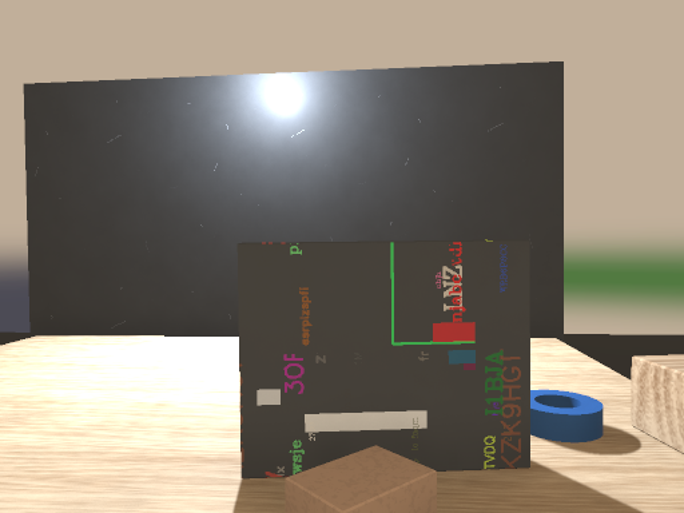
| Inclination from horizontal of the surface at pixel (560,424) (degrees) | 90 |
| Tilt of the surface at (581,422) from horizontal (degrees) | 90 |
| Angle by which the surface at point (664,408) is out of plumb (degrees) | 0 |
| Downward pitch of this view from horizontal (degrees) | 1 |
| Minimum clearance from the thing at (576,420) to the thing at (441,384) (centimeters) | 3.4 |
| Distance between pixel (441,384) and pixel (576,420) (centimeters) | 11.4 |
